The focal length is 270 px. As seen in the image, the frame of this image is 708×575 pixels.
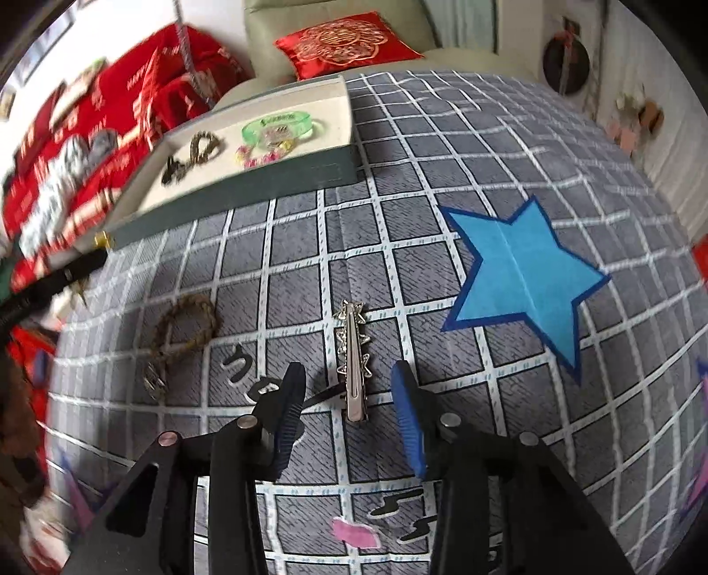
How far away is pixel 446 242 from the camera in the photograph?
15.7 centimetres

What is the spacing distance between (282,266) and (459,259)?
0.11 m

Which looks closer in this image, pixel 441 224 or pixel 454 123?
pixel 441 224

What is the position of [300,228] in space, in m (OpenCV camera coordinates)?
(-0.032, -0.051, 0.182)

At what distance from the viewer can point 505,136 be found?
0.659 ft

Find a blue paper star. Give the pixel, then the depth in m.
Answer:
[522, 274], 0.138 m

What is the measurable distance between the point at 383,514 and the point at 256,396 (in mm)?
89

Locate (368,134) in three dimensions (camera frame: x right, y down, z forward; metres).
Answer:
(0.022, -0.163, 0.227)

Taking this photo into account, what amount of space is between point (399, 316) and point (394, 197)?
9.1 cm

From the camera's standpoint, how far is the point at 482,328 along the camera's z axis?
0.426 ft

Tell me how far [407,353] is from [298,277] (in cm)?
7.9

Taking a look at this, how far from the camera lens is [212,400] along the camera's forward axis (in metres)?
0.14

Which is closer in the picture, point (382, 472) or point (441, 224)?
point (382, 472)

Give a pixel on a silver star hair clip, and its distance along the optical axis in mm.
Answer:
(354, 363), 131 mm

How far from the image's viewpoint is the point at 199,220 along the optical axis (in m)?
0.21

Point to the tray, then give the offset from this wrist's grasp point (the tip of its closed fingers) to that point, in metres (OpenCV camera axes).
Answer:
[248,195], offset (-0.079, -0.122, 0.066)

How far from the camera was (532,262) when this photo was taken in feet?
0.46

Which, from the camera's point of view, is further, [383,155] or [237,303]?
[383,155]

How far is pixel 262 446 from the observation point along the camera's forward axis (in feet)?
0.23

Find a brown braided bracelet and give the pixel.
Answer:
[186,327]

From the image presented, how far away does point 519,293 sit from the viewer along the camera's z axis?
5.27 inches
